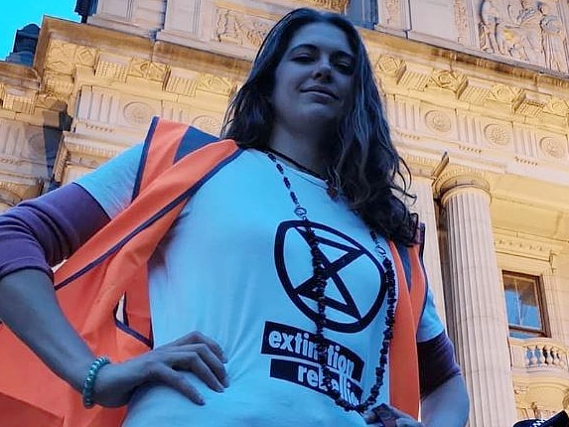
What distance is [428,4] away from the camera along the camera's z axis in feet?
56.6

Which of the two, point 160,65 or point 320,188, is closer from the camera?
point 320,188

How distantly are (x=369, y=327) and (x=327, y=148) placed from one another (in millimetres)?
612

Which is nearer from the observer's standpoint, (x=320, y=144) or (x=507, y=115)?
(x=320, y=144)

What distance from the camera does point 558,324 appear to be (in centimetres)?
1705

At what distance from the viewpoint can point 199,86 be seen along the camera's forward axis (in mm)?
14804

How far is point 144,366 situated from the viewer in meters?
1.69

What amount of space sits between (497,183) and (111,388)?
582 inches

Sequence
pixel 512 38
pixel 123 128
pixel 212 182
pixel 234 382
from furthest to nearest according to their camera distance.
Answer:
pixel 512 38
pixel 123 128
pixel 212 182
pixel 234 382

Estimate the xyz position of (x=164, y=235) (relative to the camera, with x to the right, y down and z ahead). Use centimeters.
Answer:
(-28, 5, 207)

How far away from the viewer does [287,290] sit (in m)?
1.93

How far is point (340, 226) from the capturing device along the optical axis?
2.19 metres

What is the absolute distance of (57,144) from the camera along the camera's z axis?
599 inches

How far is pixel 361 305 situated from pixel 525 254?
1645cm

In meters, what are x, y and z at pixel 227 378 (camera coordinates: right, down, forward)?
(-0.11, 0.32, 1.75)

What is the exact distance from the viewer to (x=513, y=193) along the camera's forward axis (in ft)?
53.4

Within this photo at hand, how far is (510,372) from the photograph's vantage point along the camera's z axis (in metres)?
14.1

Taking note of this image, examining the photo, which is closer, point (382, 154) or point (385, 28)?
point (382, 154)

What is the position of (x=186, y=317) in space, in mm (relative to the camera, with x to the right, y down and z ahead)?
(-209, 220, 1900)

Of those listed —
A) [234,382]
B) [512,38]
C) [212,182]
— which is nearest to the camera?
[234,382]

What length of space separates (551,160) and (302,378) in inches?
598

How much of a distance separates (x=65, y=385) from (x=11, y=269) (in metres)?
0.29

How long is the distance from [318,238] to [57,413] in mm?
689
